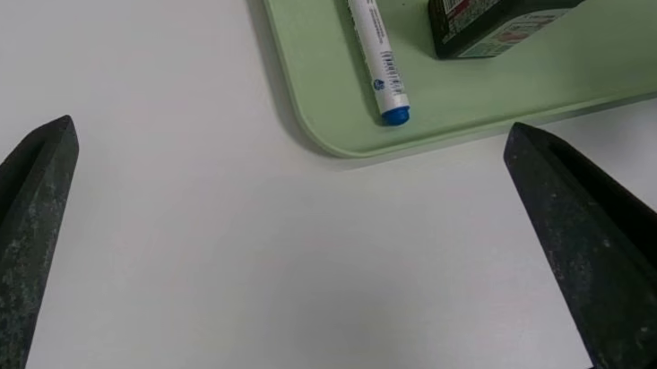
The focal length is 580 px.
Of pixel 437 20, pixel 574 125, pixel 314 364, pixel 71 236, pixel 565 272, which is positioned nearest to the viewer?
pixel 565 272

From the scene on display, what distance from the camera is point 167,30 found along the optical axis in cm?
30.0

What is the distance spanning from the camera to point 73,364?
25.8cm

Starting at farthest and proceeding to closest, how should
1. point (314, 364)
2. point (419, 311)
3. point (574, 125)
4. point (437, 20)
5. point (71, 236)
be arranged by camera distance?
point (574, 125) → point (437, 20) → point (419, 311) → point (314, 364) → point (71, 236)

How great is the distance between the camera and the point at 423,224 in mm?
331

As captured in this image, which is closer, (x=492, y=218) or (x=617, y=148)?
(x=492, y=218)

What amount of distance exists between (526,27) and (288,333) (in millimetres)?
201

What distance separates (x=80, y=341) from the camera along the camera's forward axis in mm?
260

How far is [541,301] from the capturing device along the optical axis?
1.139 ft

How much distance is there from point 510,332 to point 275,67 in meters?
0.19

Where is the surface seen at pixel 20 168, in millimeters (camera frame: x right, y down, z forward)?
(-55, -3, 97)

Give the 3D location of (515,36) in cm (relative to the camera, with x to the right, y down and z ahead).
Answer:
(10.0, -8.1, 32.5)

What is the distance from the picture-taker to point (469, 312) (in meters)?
0.33

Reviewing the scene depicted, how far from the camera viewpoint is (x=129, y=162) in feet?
0.93

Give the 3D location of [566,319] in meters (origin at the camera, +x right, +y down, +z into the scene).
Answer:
(0.132, 0.075, 0.351)

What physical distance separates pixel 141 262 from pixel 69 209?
44 millimetres

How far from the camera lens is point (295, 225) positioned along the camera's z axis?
0.31 metres

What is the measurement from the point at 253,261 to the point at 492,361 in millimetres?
141

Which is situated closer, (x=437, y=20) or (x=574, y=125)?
(x=437, y=20)

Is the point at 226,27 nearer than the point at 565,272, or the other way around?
the point at 565,272

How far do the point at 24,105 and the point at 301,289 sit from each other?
6.64 inches

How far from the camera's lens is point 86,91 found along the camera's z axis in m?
0.28
